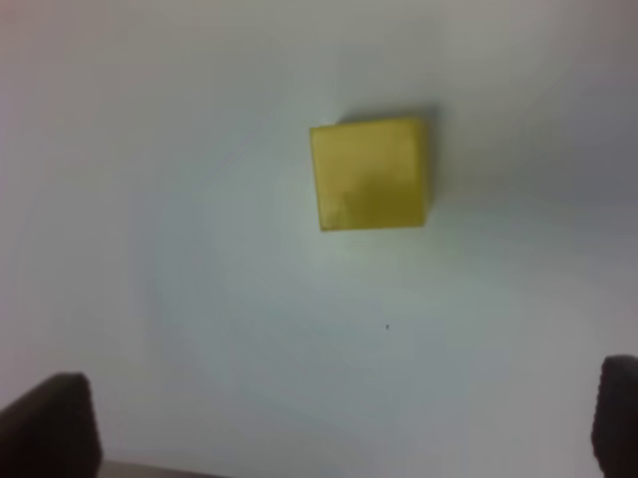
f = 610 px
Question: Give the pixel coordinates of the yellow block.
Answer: (370, 174)

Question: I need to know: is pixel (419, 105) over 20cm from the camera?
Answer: yep

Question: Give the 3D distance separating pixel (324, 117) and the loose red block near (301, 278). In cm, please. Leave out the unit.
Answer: not found

